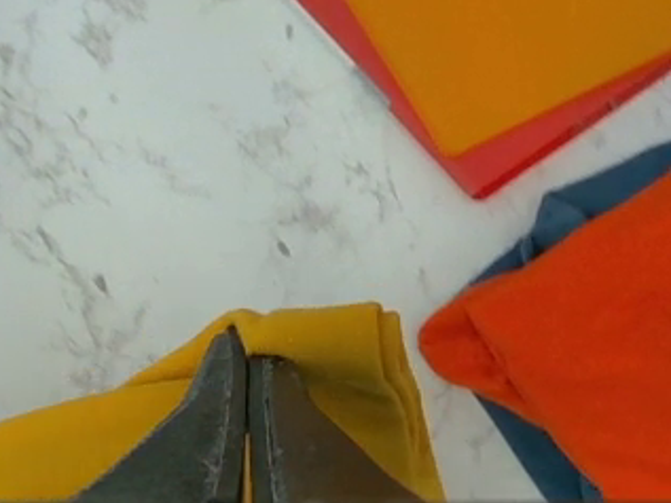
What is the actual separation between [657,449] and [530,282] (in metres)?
0.099

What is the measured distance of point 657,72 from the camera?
20.82 inches

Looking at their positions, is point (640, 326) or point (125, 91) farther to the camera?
point (125, 91)

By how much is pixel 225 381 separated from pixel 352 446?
28 mm

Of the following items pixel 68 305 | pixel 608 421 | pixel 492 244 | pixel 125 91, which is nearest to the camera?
pixel 608 421

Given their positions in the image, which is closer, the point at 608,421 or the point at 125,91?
the point at 608,421

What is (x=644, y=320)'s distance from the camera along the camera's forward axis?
1.393 feet

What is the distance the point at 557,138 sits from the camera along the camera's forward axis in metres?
0.518

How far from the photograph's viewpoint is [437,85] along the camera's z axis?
0.543 meters

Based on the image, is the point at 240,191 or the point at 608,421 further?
the point at 240,191

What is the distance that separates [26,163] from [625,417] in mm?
446

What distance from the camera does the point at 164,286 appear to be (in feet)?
1.785

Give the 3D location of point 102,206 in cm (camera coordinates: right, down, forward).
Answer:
(-16.7, -3.2, 57.9)

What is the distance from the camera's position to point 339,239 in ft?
1.752

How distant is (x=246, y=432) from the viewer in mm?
102

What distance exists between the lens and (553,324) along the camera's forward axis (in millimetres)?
434

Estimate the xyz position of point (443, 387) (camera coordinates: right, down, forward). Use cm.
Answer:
(6.1, 7.9, 48.5)

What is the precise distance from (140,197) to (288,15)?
0.580 feet

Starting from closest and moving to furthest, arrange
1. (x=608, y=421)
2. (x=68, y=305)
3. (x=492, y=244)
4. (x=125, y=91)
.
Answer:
(x=608, y=421) → (x=492, y=244) → (x=68, y=305) → (x=125, y=91)

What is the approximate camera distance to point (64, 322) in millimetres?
547

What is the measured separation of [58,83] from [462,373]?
390 mm

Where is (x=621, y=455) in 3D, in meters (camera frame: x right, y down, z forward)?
(0.134, 0.097, 0.406)

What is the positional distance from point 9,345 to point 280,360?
0.472 m
